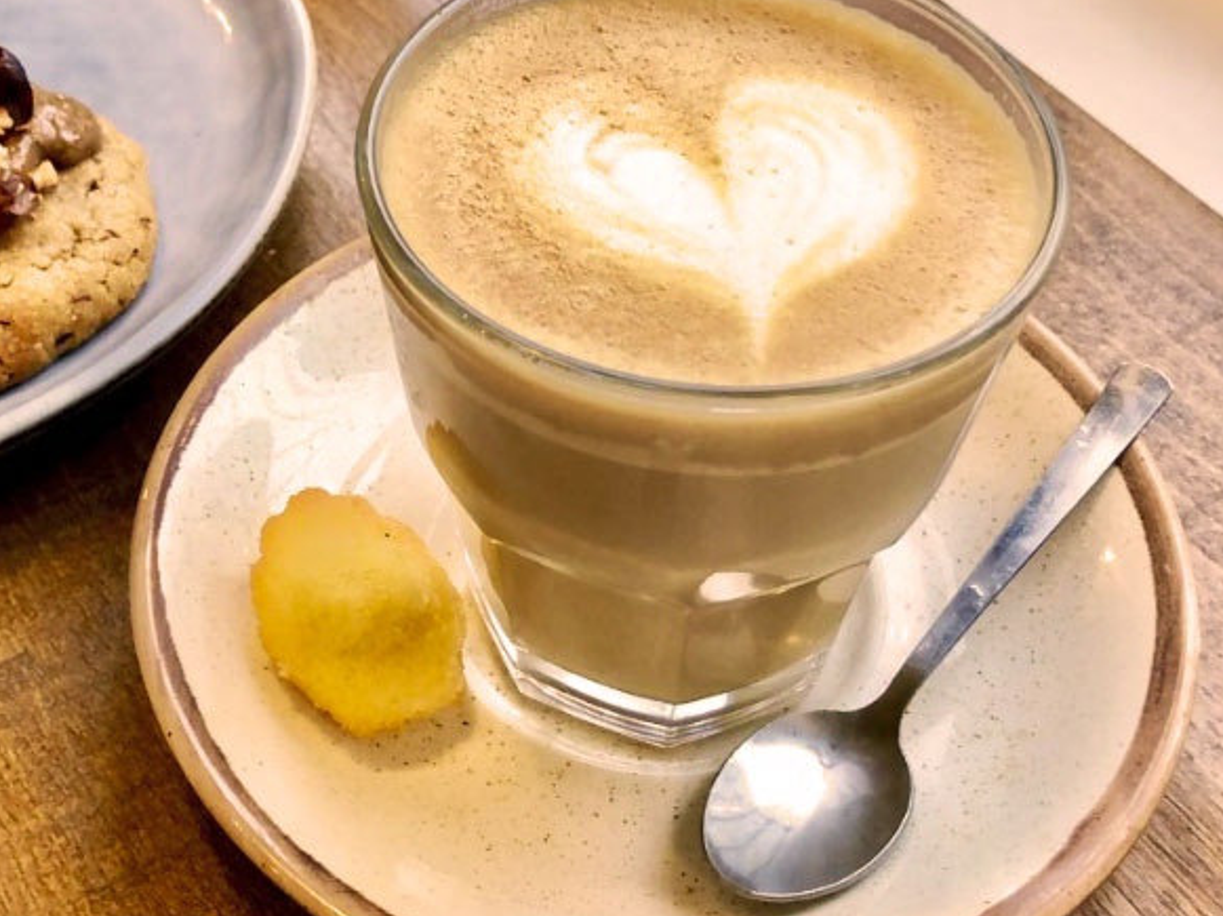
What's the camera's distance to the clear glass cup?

28.7 centimetres or so.

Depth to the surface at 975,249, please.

Roughly 29.7 centimetres from the viewpoint.

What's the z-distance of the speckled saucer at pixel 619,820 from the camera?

About 31.5 centimetres.

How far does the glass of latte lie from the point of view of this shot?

29.1 centimetres from the camera.

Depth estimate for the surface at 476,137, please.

Its depth is about 31.4 centimetres.

